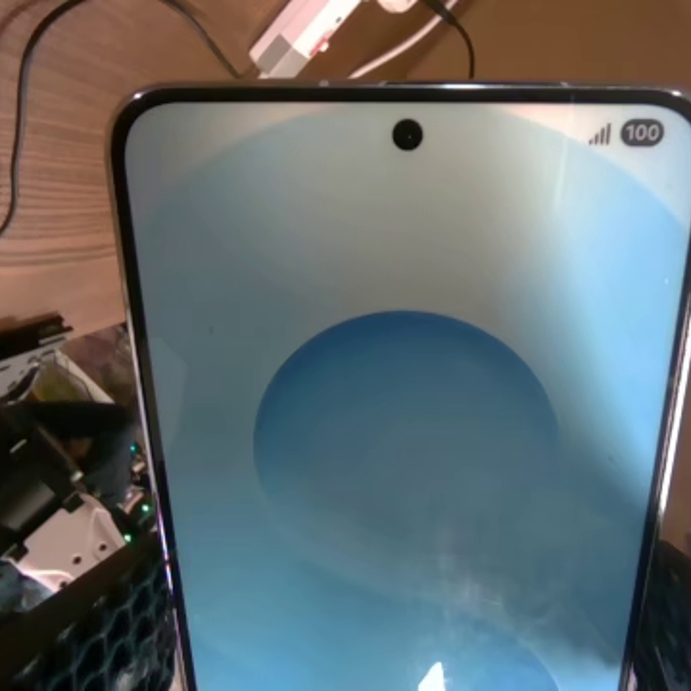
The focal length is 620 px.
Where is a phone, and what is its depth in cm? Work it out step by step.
Pixel: (413, 252)
Opposite edges: (141, 387), (682, 387)
Size in pixels = 682 - 141 = 541 px
True size ~ 7.2 cm
Depth = focal length * true size / size in pixels = 620 * 7.2 / 541 = 8.3 cm
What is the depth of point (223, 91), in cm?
7.2
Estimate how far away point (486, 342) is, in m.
0.081
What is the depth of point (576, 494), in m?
0.087
